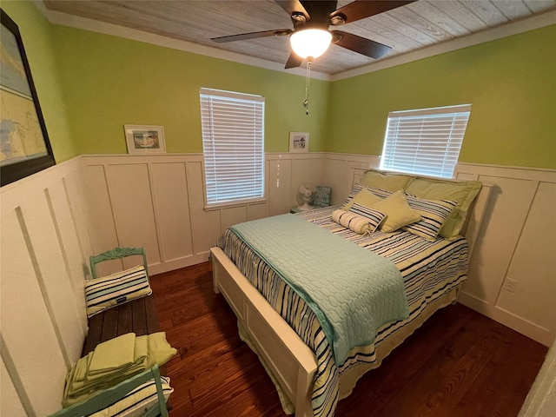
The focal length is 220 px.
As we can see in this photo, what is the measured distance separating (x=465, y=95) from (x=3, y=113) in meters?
3.03

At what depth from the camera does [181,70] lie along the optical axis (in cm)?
221

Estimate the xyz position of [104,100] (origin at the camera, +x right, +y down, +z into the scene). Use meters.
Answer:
(-1.55, -0.97, 1.96)

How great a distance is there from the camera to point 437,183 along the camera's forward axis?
7.11 feet

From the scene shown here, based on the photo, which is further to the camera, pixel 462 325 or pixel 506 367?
pixel 462 325

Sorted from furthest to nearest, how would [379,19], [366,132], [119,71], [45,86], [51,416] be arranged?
[366,132] > [119,71] > [379,19] > [45,86] > [51,416]

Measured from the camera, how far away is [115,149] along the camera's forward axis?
2.09m

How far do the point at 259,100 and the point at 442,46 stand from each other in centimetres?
191

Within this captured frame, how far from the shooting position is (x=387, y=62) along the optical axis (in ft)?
8.21

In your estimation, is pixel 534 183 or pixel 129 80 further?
pixel 129 80

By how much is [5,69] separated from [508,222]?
3239mm

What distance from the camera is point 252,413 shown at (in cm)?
130

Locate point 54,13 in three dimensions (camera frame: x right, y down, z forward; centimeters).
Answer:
(-169, -148, 166)

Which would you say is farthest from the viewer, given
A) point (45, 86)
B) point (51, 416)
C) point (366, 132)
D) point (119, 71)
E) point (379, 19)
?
point (366, 132)

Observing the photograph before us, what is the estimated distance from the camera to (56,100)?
1.58m

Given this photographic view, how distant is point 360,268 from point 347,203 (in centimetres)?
123

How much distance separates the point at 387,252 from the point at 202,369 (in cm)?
158

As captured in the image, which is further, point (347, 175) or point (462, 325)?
point (347, 175)

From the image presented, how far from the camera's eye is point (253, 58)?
2.52 meters

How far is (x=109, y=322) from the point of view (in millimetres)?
1381

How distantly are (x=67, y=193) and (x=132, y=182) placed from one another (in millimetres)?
833

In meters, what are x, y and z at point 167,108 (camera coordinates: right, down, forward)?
(-1.13, -1.02, 2.23)

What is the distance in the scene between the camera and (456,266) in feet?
6.39
